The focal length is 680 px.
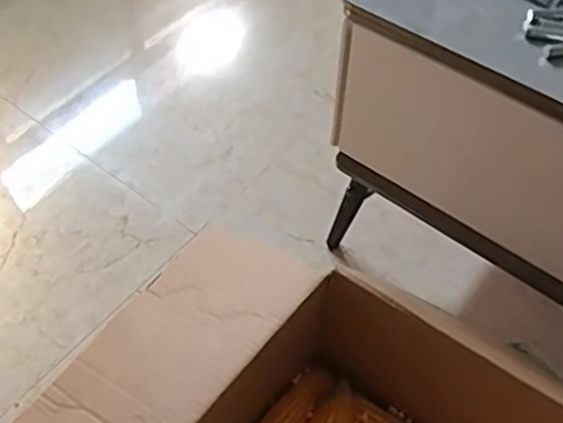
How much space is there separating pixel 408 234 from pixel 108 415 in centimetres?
59.9

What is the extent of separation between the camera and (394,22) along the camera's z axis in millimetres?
747

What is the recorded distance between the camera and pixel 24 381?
0.991 metres

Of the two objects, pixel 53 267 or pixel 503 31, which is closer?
pixel 503 31

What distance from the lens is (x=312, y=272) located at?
78.3 centimetres

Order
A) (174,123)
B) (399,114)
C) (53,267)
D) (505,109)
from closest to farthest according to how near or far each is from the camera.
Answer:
(505,109) → (399,114) → (53,267) → (174,123)

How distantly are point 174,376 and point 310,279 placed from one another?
0.186 meters

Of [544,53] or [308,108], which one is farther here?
[308,108]

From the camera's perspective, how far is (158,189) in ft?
3.951

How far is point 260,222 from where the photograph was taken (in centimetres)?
116.5

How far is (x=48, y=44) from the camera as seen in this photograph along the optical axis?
1451mm

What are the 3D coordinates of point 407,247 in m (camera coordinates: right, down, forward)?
(0.200, 0.058, 1.117)

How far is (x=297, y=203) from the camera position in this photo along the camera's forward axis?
3.911 ft

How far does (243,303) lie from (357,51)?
328mm

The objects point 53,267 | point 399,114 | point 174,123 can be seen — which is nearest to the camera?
point 399,114

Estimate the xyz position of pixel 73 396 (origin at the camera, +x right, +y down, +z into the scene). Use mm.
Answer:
(-228, 203, 728)

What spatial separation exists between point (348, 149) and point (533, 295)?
0.380 meters

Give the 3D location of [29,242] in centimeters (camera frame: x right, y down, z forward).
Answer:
(-42.8, 5.3, 113.5)

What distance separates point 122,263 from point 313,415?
1.395 feet

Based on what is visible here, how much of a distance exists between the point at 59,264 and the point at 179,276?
0.359 m

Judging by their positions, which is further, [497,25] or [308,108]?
[308,108]

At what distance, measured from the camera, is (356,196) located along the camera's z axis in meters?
1.042

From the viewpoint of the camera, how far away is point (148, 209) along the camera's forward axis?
117.5 centimetres
